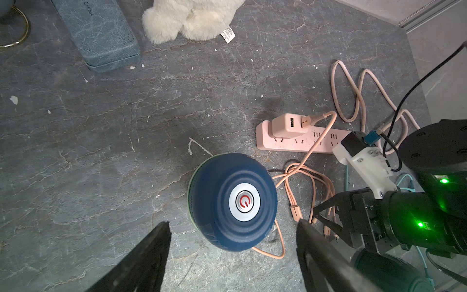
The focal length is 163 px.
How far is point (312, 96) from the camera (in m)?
0.355
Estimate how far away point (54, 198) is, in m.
0.184
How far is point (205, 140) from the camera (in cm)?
25.5
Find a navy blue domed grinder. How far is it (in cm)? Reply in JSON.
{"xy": [220, 182], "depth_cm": 13.7}
